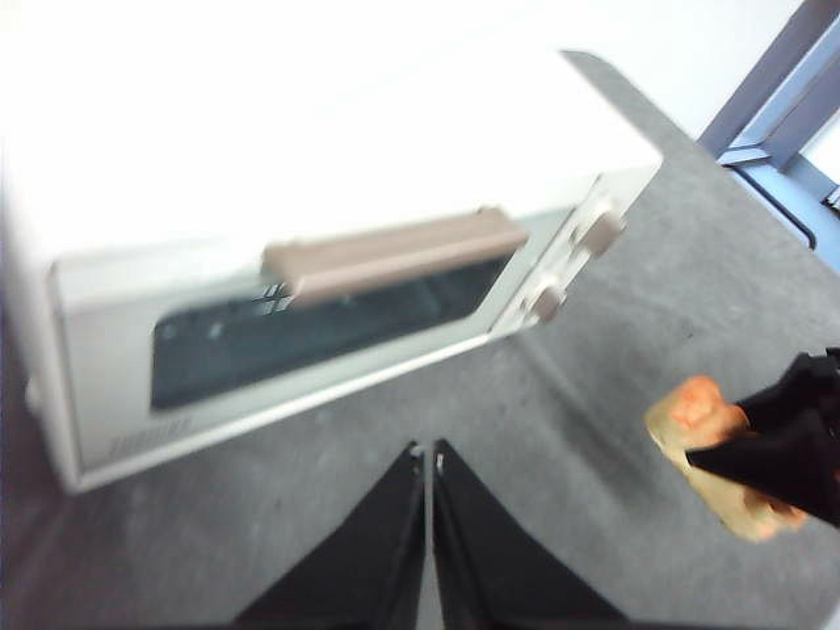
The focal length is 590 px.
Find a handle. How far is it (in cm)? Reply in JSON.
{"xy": [393, 252], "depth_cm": 26.7}
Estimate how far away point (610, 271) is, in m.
0.661
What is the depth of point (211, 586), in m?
0.333
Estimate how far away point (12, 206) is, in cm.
20.4
